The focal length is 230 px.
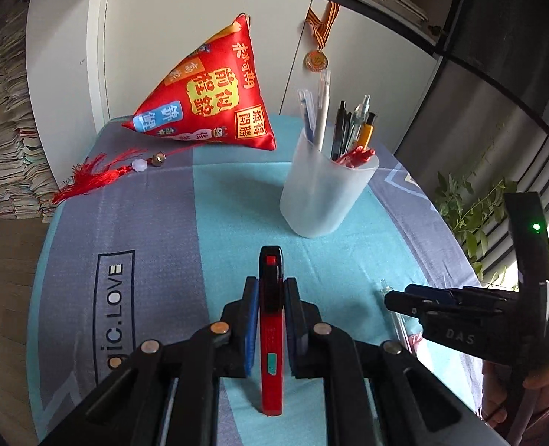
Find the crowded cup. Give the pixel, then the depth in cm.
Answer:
(325, 196), 19.3 cm

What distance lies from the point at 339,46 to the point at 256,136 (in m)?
0.469

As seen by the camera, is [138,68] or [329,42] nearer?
[138,68]

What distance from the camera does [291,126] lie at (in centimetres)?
40.0

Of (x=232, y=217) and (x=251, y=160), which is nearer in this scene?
(x=232, y=217)

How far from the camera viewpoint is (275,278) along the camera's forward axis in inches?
4.56

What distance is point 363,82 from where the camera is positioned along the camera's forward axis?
1.919ft

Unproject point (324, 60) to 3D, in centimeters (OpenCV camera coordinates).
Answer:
(13.6, -44.2, 49.4)

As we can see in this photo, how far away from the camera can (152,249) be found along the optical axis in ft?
0.607

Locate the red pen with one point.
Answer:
(271, 330)

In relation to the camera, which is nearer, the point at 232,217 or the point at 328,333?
the point at 328,333

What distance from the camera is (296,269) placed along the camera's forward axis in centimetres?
20.9

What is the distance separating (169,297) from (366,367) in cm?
15.4

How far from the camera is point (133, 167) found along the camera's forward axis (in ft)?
0.791

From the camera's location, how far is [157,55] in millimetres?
401

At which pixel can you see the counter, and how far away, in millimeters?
(154, 245), 188 millimeters

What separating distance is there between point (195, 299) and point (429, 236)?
0.327m

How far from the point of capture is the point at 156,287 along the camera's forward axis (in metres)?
0.164

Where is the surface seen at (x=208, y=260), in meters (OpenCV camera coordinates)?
(-0.058, 0.033, 0.194)

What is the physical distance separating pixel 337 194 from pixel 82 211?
26.7cm
